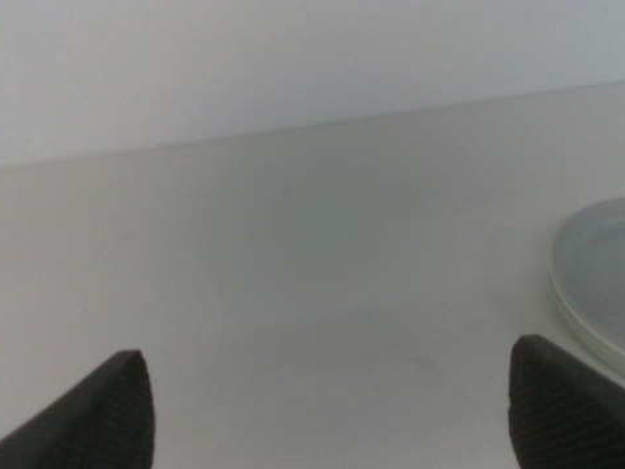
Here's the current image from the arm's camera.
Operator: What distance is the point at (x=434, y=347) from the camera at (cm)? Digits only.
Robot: 38.4
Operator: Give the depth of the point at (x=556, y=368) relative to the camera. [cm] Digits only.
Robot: 10.0
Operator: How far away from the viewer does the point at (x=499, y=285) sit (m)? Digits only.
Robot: 0.427
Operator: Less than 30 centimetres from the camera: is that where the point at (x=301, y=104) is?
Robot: No
